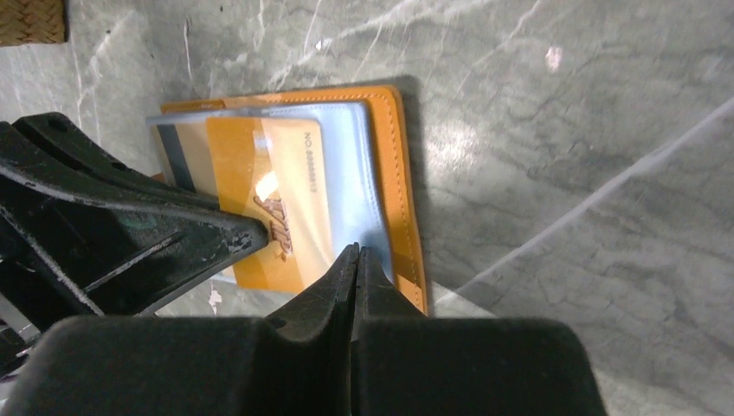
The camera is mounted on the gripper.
- Distance from the gold credit card @ <273, 195> to point <394, 225> in millimeters?
- Just about 58 millimeters.
- Can you tell me whether the blue sleeve @ <355, 173> or point <672, 167> is closer to the camera?
- Looks like point <672, 167>.
- is the camera less than 800 millimeters away from point <17, 64>
Answer yes or no.
- Yes
